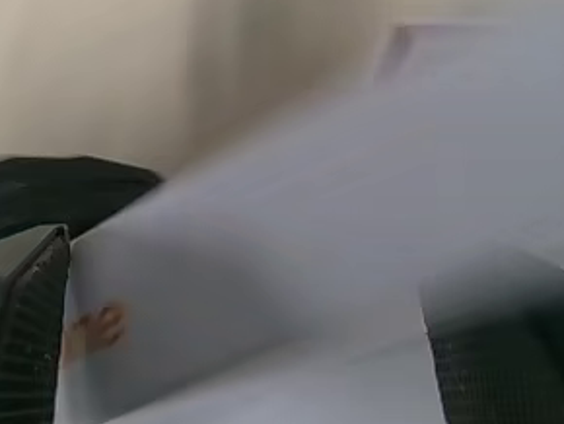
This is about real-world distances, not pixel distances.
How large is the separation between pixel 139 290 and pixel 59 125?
0.663 ft

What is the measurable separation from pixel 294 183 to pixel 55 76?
228 millimetres

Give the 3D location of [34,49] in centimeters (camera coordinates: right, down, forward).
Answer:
(-10.3, -6.7, 30.6)

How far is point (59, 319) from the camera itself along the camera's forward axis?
8.5 centimetres

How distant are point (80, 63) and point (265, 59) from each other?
87mm

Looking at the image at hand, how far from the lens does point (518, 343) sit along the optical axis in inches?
3.04

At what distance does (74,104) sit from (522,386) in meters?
0.239

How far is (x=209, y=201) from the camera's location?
0.098 meters

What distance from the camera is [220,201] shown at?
9.6 cm

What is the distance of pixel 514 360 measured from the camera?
78 mm

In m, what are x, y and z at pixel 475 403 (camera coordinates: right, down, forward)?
(0.020, 0.020, 0.086)

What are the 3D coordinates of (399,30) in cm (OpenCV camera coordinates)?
(3.2, -5.0, 21.6)

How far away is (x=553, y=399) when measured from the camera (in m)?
0.071

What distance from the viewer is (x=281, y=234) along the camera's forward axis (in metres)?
0.092

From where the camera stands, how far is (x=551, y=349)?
0.240 ft

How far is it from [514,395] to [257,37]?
18.5 centimetres

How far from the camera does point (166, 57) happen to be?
0.265 m
